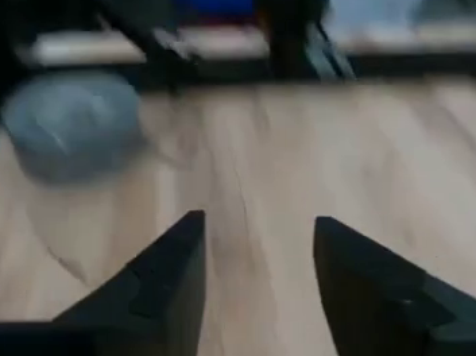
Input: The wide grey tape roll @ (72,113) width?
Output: About 11.9 cm across.
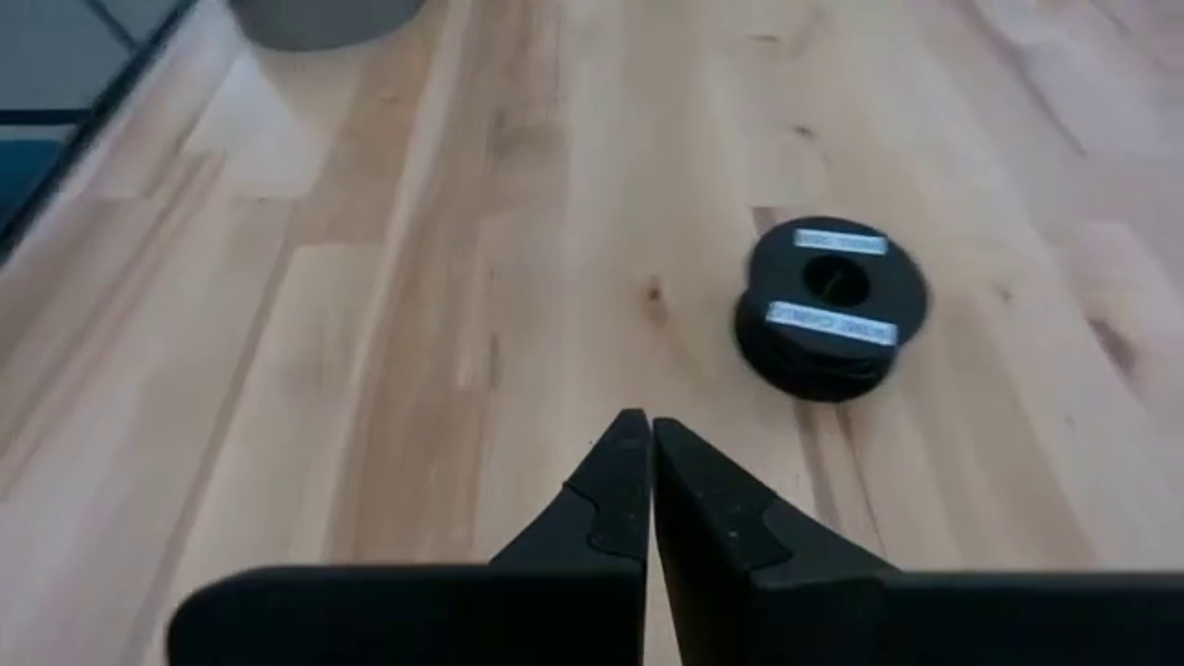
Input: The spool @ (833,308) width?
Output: About 6.1 cm across.
